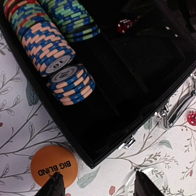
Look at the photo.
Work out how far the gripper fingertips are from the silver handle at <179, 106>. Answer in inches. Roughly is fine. 7 in.
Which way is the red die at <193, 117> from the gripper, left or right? I'd say right.
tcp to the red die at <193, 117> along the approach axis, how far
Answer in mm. Approx. 114 mm.
